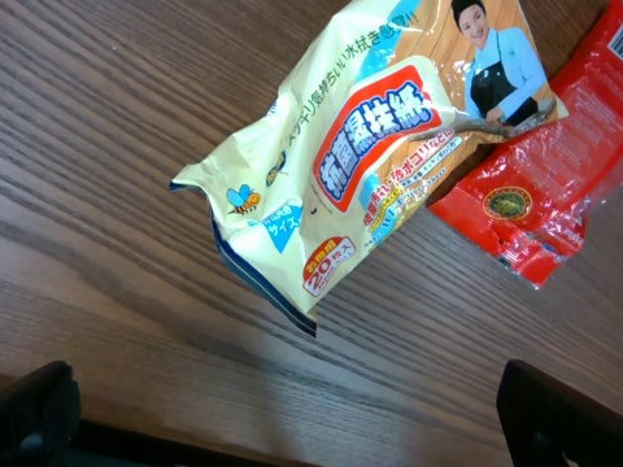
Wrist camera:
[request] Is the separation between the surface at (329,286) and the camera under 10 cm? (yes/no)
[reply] No.
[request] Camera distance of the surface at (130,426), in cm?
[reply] 29.4 cm.
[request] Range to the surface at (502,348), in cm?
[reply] 37.3 cm.
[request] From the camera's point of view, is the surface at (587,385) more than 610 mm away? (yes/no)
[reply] No.
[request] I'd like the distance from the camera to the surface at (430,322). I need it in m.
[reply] 0.336 m.
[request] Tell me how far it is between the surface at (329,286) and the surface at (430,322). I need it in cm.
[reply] 12.4 cm.
